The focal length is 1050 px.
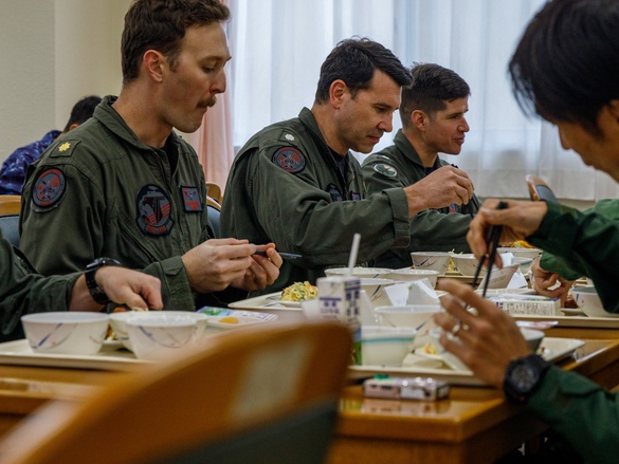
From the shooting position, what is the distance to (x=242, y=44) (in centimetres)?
548

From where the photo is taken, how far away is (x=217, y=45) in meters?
2.64

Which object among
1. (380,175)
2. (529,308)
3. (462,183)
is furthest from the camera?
(380,175)

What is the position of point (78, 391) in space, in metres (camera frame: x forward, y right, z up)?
(1.26, -0.28, -0.19)

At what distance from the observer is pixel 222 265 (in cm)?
201

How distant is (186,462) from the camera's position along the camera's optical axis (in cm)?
56

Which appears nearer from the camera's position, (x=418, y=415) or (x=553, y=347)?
(x=418, y=415)

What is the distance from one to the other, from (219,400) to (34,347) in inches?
36.9

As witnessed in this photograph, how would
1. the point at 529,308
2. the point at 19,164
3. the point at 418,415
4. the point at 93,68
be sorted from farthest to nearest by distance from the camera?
the point at 93,68 > the point at 19,164 > the point at 529,308 > the point at 418,415

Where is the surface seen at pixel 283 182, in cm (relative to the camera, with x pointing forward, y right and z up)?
(283, -7, 13)

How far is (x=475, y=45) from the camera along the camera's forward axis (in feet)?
16.5

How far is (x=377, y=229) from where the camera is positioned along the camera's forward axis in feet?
9.08

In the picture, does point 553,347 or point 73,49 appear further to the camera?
point 73,49

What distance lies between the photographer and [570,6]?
1.28 metres

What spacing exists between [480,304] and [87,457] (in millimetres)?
839

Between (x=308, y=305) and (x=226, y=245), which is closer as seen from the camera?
(x=308, y=305)

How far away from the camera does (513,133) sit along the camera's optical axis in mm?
4954

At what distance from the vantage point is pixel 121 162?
7.85 feet

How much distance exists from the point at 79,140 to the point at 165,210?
0.84 feet

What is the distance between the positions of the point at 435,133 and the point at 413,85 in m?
0.26

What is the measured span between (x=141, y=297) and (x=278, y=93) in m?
3.74

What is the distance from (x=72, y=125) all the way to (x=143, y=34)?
2.17 metres

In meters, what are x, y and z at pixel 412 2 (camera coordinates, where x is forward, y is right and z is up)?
(5.18, 0.51, 1.13)
